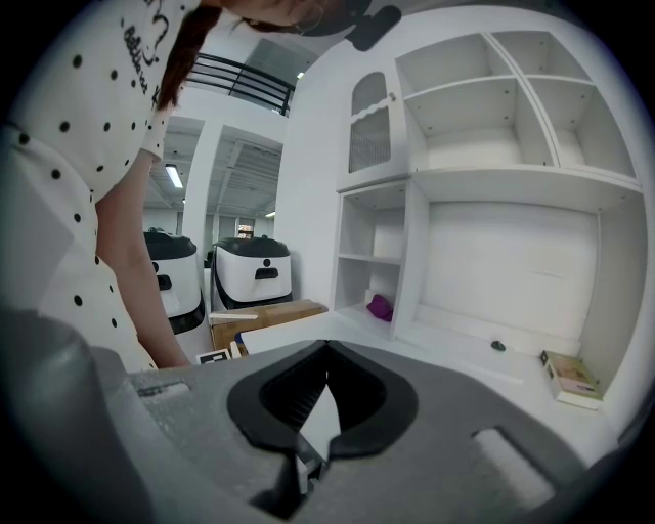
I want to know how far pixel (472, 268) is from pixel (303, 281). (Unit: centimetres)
Close to 108.3 cm.
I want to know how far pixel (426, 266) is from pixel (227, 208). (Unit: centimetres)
Close to 622.6 cm.
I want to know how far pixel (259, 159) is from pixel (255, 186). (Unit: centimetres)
Close to 134.5 cm.
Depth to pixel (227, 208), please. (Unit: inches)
Somewhere near 190.8 in.
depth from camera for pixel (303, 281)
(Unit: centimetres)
Approximately 123.2 cm.
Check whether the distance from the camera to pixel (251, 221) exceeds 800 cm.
no
